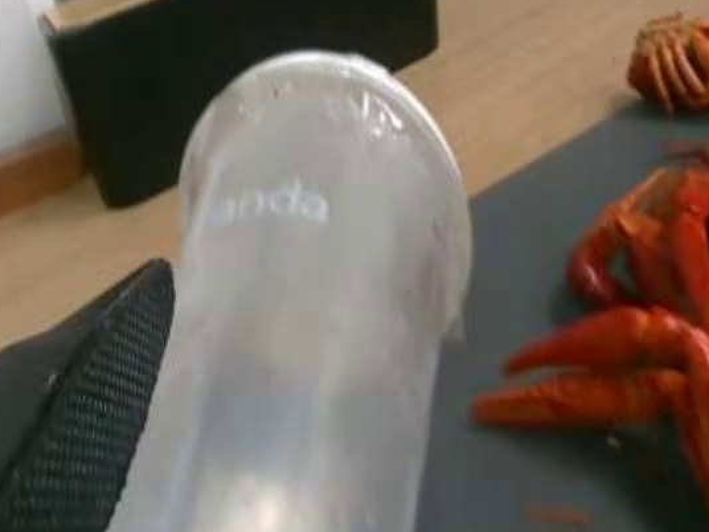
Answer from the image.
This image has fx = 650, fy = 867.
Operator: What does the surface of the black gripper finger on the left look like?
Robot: A fine, bumpy grid texture
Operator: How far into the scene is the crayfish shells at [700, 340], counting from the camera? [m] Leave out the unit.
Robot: 0.155
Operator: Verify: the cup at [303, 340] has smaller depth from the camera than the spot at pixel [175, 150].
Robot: Yep
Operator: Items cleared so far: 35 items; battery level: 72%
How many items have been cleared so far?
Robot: So far, 35 items have been cleared.
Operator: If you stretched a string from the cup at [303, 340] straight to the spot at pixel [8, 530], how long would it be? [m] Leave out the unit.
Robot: 0.071
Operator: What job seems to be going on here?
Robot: Possibly clearing up after a crayfish meal
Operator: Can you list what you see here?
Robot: I see a translucent plastic cup, red crayfish pieces on a dark grey mat, a black object at the back, and part of a black gripper on a wooden surface.
